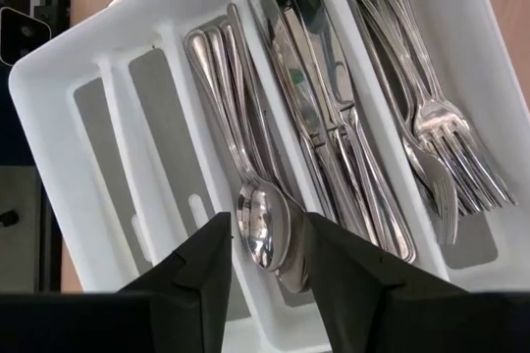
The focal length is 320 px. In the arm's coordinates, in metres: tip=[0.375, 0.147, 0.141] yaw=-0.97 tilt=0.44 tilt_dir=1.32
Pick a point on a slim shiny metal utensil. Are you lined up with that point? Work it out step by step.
Slim shiny metal utensil: pixel (263, 217)
Where the gripper would land: (302, 200)
Offset right in the image: about -0.025 m
Offset up in the image: about -0.011 m
Image right, in the arm's axes = (cos(yaw), sin(yaw)) = (cos(-0.97), sin(-0.97)) = (0.565, -0.825)
Image up, in the arm's axes = (-sin(yaw), cos(yaw)) = (0.825, 0.565)
Move = offset right * image right + offset up * image up = -0.025 * (0.565, -0.825) + (-0.011) * (0.825, 0.565) = (-0.023, 0.014) m
Target = tip + move = (0.375, 0.147) + (-0.023, 0.014) = (0.352, 0.161) m
Distance to move = sqrt((-0.023)^2 + 0.014^2) = 0.027 m
Lined up (within 0.02 m)? 0.027 >= 0.02, so no
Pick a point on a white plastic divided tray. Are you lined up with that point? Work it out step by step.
White plastic divided tray: pixel (176, 192)
Where the gripper would land: (302, 200)
Offset right in the image: about -0.106 m
Offset up in the image: about 0.000 m
Image right, in the arm's axes = (cos(yaw), sin(yaw)) = (cos(-0.97), sin(-0.97)) = (0.565, -0.825)
Image up, in the arm's axes = (-sin(yaw), cos(yaw)) = (0.825, 0.565)
Move = offset right * image right + offset up * image up = -0.106 * (0.565, -0.825) + 0.000 * (0.825, 0.565) = (-0.060, 0.087) m
Target = tip + move = (0.375, 0.147) + (-0.060, 0.087) = (0.315, 0.234) m
Distance to move = sqrt((-0.060)^2 + 0.087^2) = 0.106 m
Lined up (within 0.02 m)? 0.106 >= 0.02, so no
